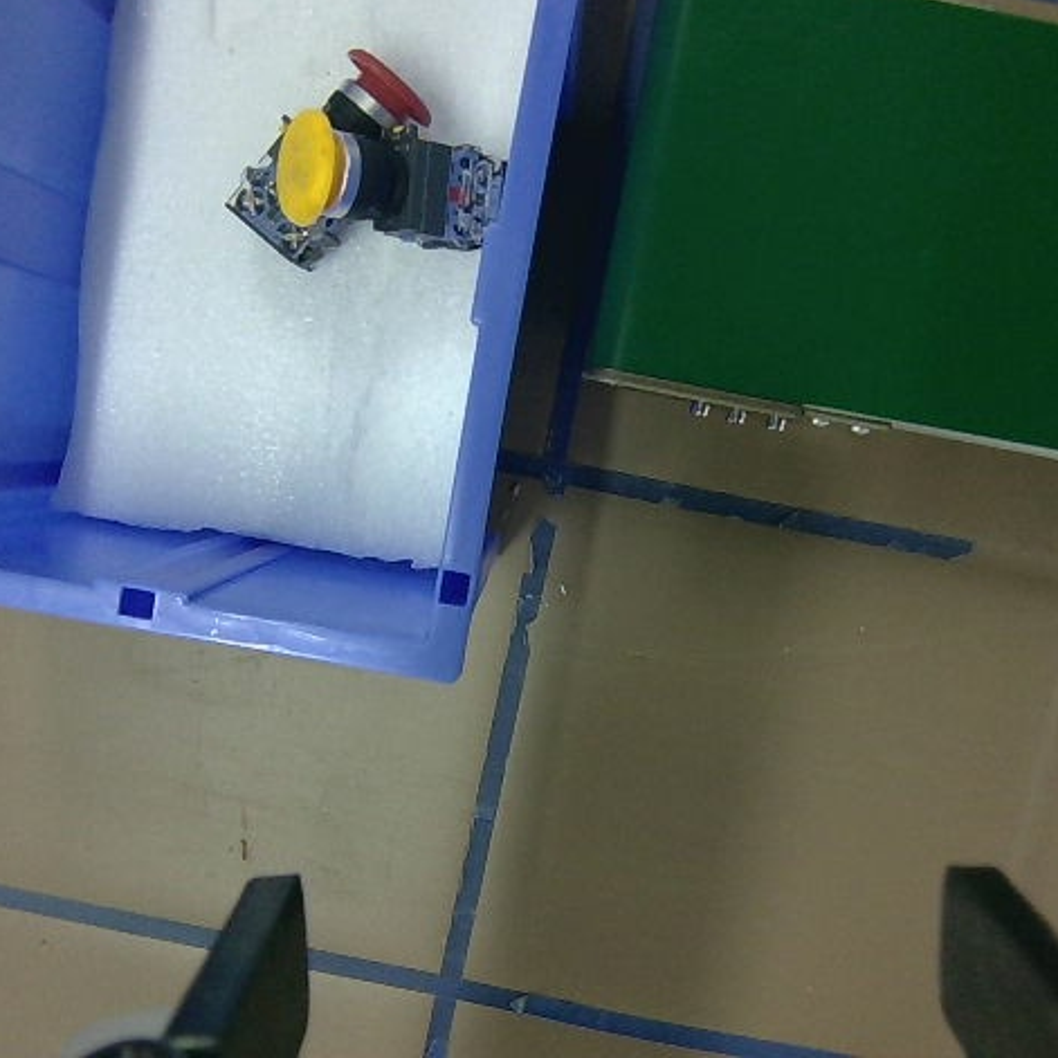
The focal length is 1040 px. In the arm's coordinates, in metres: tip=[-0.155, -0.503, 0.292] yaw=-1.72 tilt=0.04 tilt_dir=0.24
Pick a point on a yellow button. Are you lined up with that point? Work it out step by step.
Yellow button: pixel (311, 149)
Going straight down, the gripper lands at: (573, 607)
Error right in the picture ≈ -0.089 m
Error up in the picture ≈ 0.170 m
Picture right, in the arm's axes = (cos(yaw), sin(yaw)) = (cos(-1.72), sin(-1.72)) = (-0.149, -0.989)
Picture up, in the arm's axes = (-sin(yaw), cos(yaw)) = (0.989, -0.149)
Move = error right × picture right + error up × picture up = -0.089 × (-0.149, -0.989) + 0.170 × (0.989, -0.149) = (0.181, 0.063) m
Target = tip + move = (-0.155, -0.503) + (0.181, 0.063) = (0.026, -0.440) m
Length of the move = √(0.181² + 0.063²) = 0.192 m
Lined up (within 0.02 m)? 0.192 ≥ 0.02, so no
